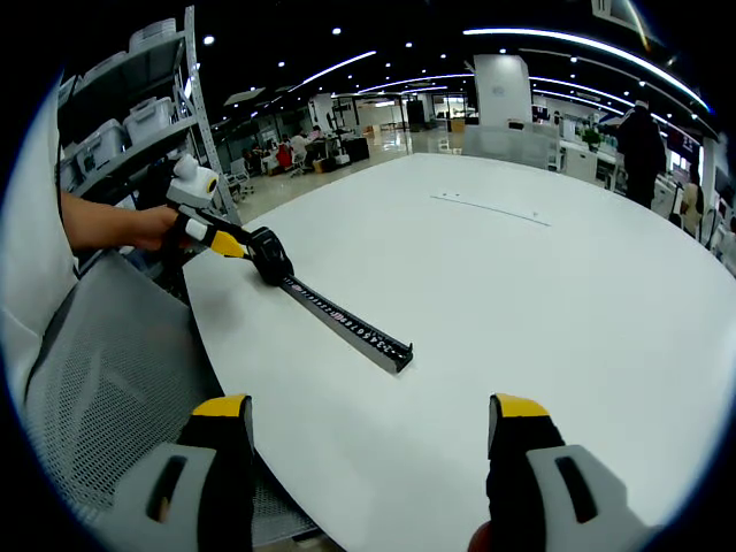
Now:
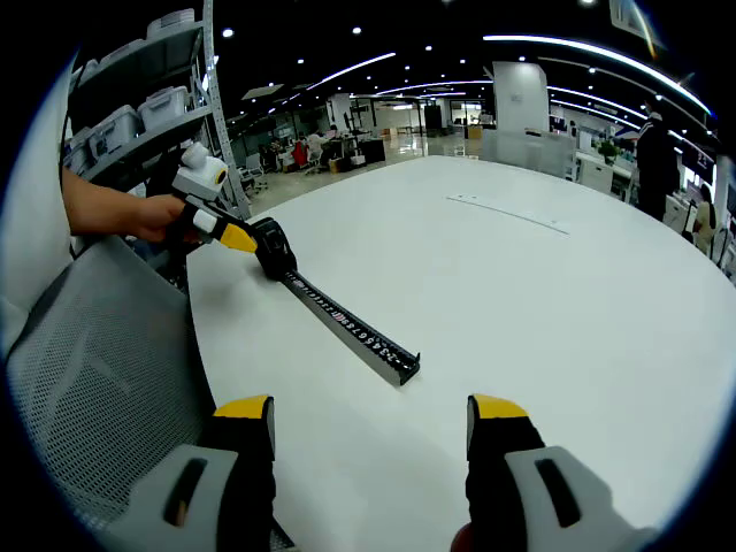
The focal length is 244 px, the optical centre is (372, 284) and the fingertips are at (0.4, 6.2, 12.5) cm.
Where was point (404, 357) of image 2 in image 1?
[398, 347]
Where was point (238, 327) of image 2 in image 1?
[240, 331]
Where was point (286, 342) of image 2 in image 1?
[290, 342]
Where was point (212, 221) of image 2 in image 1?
[202, 229]
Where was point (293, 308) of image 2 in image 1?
[293, 311]
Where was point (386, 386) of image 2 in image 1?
[384, 375]
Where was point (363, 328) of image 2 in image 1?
[360, 324]
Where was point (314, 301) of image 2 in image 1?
[313, 303]
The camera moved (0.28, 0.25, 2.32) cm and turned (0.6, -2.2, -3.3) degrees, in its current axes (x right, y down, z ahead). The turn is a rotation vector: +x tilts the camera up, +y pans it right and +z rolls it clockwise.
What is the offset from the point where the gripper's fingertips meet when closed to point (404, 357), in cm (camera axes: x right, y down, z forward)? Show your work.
Match in image 1: (398, 347)
Lens distortion: small
Corrected for the turn = (398, 347) rotated by (-0.6, 2.2, 3.3) degrees = (404, 352)
Parallax in y = 352 - 357 = -5 px, too small to triangulate
Depth by eye ≈ 20.2 cm
Right of the camera ≈ 2.8 cm
Down from the camera ≈ 6.3 cm
From the fingertips = (right, down, depth) - fingertips = (2.8, 6.3, 20.2) - (0.4, 6.2, 12.5) = (2.4, 0.1, 7.7) cm
Between the fingers? no
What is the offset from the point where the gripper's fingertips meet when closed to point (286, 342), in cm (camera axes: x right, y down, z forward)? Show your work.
Match in image 1: (290, 342)
Lens distortion: too large to triangulate
Depth by eye ≈ 25.1 cm
Right of the camera ≈ -9.4 cm
Down from the camera ≈ 6.4 cm
From the fingertips = (right, down, depth) - fingertips = (-9.4, 6.4, 25.1) - (0.4, 6.2, 12.5) = (-9.8, 0.2, 12.6) cm
Between the fingers? no
